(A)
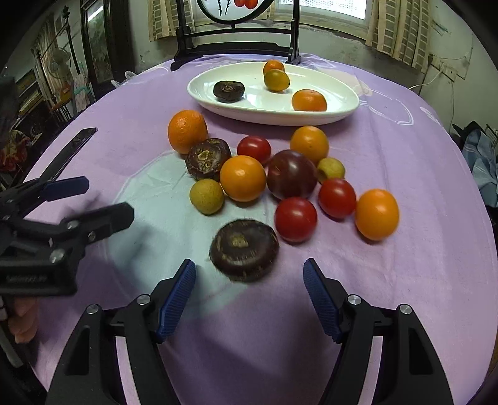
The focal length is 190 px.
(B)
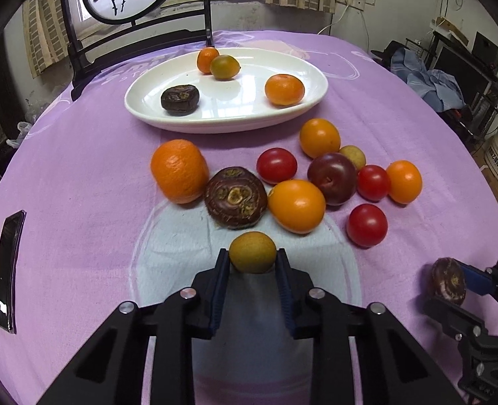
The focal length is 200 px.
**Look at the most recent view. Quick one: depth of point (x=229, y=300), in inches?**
~4.5 in.

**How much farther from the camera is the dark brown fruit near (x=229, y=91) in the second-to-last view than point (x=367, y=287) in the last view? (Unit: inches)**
4.1 in.

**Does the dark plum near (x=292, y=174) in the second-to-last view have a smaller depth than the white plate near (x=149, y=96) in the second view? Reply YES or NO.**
YES.

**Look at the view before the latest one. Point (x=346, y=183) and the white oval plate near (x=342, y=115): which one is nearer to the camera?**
Point (x=346, y=183).

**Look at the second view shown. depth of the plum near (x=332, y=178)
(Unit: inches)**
~5.0 in.

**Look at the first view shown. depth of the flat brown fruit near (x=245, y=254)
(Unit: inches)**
~4.2 in.

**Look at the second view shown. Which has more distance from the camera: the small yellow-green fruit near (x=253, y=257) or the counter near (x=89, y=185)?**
The counter.

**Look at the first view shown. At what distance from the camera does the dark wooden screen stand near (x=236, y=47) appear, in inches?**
~15.3 in.

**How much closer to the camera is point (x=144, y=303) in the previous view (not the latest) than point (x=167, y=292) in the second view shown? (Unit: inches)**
1.8 in.

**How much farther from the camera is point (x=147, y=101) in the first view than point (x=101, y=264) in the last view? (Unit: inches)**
6.3 in.

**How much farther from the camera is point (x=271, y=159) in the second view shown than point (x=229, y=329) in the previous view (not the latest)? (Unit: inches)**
1.8 in.

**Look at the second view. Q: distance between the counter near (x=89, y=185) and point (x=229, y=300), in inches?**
~6.8 in.

